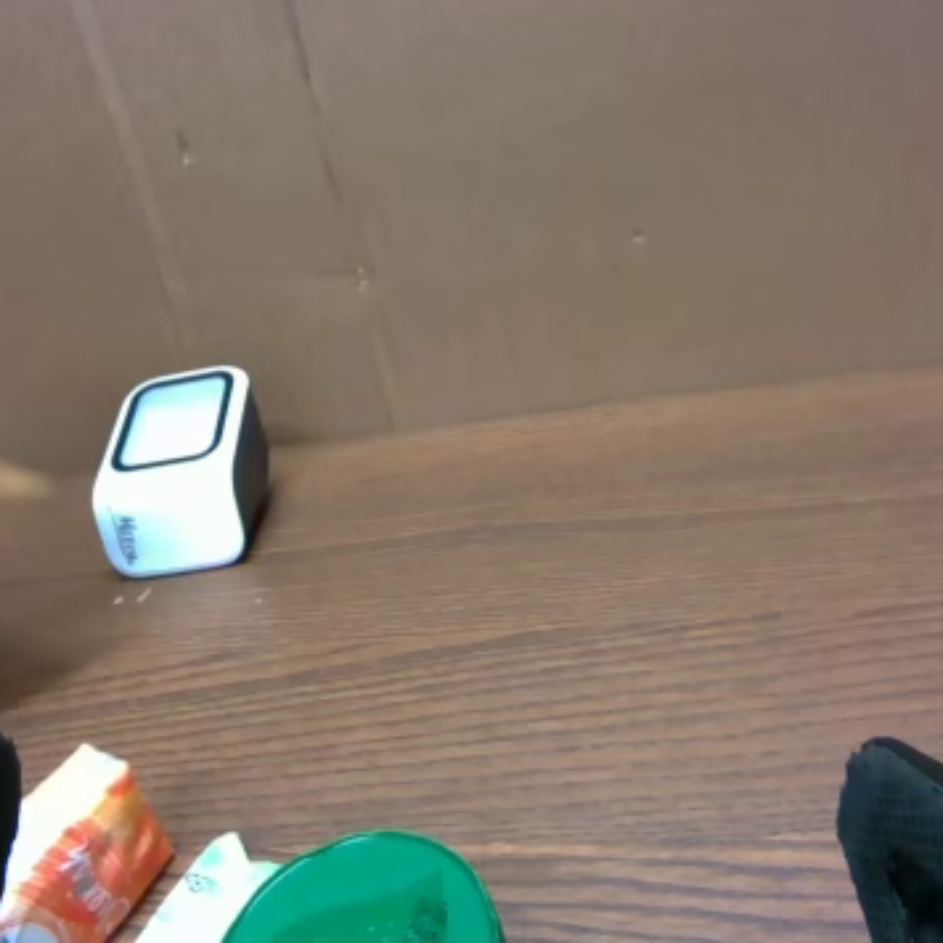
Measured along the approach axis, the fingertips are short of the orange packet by 13.7cm.
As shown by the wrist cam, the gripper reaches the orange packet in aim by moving down.
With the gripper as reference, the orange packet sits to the left.
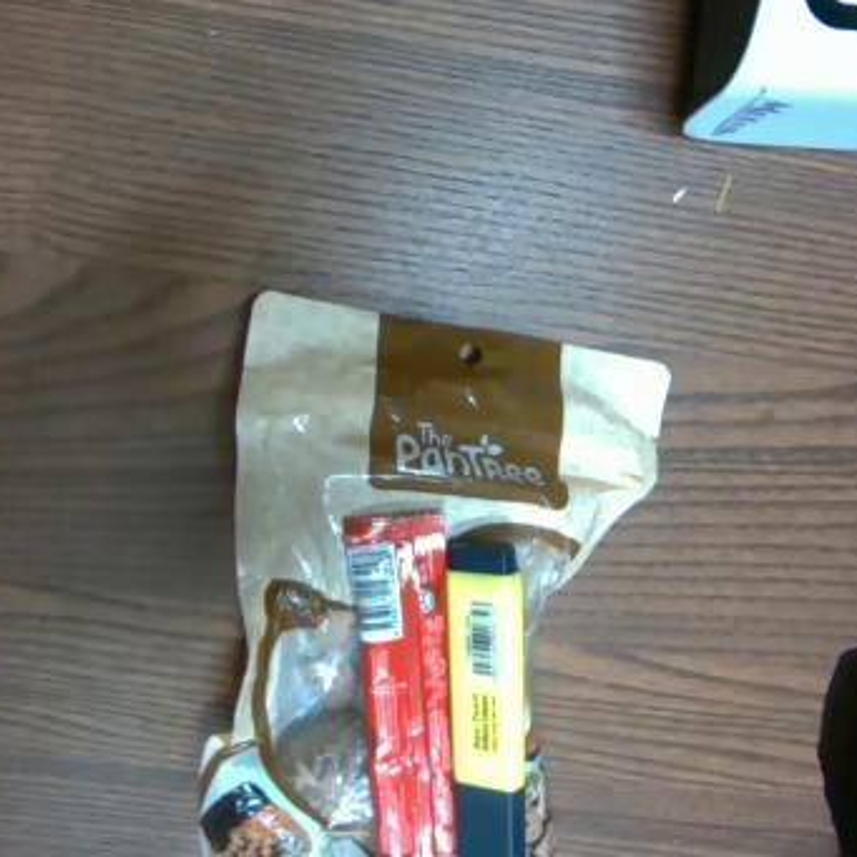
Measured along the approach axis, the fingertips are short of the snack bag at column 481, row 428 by 17.7cm.
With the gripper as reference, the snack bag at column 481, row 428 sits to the right.
